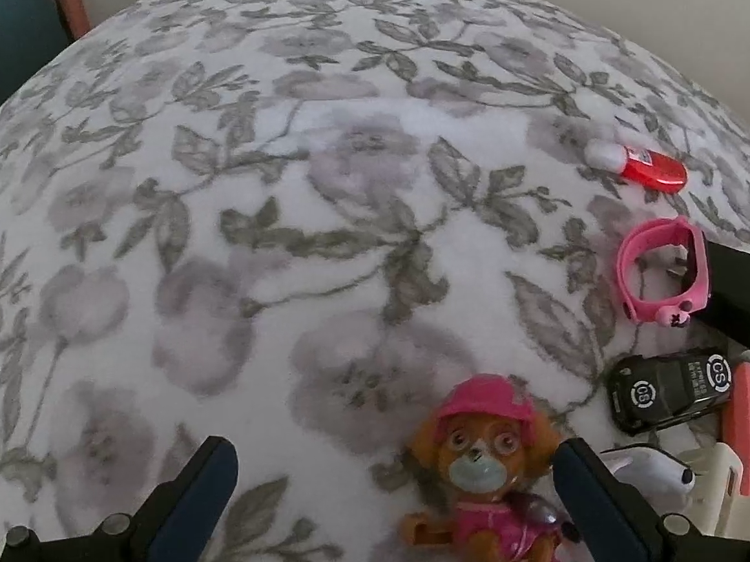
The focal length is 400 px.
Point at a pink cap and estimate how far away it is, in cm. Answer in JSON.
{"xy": [485, 392], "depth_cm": 11.7}
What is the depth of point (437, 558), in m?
0.125
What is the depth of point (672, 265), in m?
0.182
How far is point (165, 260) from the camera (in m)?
0.162
